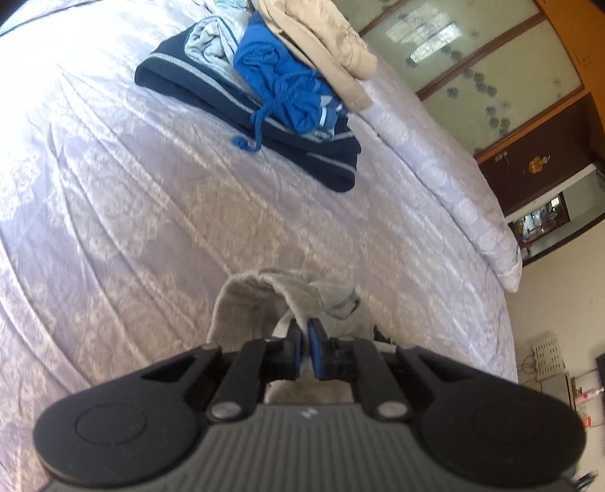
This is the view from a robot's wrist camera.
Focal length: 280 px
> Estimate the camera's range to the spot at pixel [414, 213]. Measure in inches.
I'd estimate 23.5 in.
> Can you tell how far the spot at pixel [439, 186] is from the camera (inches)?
Looks like 30.3 in.
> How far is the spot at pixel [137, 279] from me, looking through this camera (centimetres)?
The depth is 16.6 cm.
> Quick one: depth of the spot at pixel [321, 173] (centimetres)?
The spot at pixel [321, 173] sits about 37.2 cm away.
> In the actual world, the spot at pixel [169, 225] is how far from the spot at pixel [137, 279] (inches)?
roughly 2.1 in
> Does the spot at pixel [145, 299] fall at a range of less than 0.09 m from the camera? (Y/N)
N.
